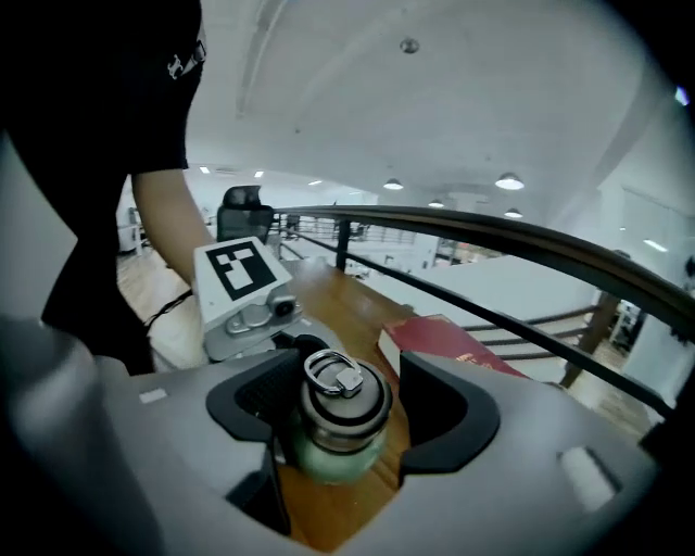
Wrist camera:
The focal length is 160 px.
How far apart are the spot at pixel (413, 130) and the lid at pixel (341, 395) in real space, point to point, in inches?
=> 174.9 in
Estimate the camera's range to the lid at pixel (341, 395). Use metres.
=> 0.073 m
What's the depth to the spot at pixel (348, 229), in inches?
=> 30.9 in
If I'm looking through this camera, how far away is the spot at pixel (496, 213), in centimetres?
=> 400.2 cm
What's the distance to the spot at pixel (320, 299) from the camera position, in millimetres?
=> 446 mm
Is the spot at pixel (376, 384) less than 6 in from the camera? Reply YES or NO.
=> YES
